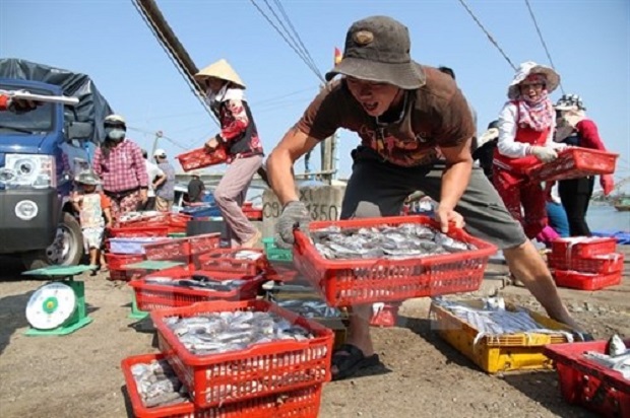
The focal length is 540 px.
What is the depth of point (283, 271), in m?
4.480
